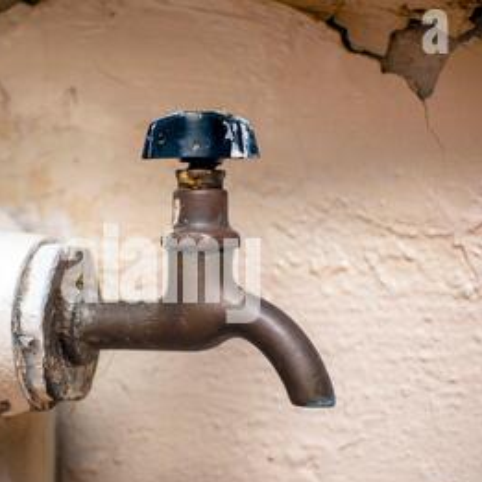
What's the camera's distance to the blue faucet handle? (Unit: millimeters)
Depth: 516 millimetres.
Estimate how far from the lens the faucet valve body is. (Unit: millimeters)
543 millimetres from the camera.
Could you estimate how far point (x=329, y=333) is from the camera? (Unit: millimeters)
Depth: 640 millimetres.
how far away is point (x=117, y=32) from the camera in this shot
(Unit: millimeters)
It's roughly 653 millimetres from the lens.
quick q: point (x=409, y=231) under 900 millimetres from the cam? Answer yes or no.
yes
